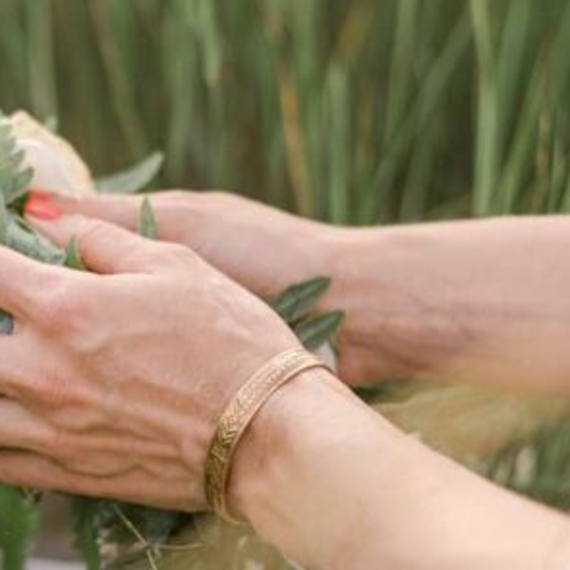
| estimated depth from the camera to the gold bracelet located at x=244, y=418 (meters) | 1.14 |
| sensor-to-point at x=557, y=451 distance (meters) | 1.36 |
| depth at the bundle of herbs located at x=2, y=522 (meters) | 1.33 |
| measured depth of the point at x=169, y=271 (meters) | 1.18 |
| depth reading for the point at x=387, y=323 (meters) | 1.30 |
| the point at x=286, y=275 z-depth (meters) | 1.30 |
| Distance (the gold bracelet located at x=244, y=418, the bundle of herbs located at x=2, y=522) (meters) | 0.21 |
